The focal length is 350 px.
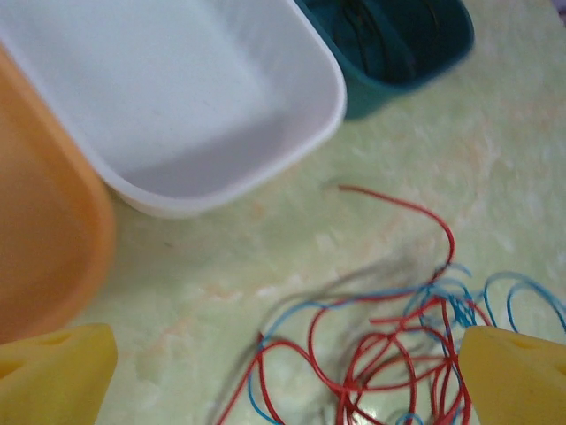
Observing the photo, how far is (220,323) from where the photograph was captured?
0.716 ft

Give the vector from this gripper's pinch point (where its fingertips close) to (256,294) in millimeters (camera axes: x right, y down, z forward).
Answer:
(-19, 25, 137)

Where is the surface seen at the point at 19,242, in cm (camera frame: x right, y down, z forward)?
(-14.5, 1.6, 18.8)

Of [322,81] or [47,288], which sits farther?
[322,81]

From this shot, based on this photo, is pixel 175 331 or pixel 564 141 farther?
pixel 564 141

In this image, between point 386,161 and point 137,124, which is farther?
point 386,161

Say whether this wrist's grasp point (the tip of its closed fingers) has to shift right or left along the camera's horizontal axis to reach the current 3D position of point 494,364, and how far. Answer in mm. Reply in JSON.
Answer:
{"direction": "right", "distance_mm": 48}

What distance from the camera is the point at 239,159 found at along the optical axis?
0.25m

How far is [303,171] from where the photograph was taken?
0.895ft

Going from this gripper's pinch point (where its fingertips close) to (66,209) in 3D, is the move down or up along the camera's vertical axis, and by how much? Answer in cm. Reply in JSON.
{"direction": "up", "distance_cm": 3.1}

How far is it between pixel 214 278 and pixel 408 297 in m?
0.15

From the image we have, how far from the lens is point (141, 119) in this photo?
0.768ft

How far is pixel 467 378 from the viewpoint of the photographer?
9.1 centimetres

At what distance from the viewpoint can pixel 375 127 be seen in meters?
0.31

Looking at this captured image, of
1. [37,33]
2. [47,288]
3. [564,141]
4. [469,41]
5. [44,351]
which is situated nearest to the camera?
[44,351]

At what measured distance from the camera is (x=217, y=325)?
8.56 inches

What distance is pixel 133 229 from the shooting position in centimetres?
21.6

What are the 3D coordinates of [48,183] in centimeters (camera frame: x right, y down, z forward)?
(-13.6, -1.7, 20.0)

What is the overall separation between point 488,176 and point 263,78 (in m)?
0.25

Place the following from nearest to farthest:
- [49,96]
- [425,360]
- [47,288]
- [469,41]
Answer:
1. [49,96]
2. [47,288]
3. [425,360]
4. [469,41]

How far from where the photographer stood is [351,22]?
13.12 inches

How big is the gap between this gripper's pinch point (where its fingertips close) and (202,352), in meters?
0.14

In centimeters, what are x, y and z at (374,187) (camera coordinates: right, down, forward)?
(7.7, -2.1, 29.4)

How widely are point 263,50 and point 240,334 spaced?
204 mm

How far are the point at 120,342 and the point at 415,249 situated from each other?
0.23m

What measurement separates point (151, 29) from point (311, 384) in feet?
0.91

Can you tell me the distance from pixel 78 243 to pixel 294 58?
0.18 m
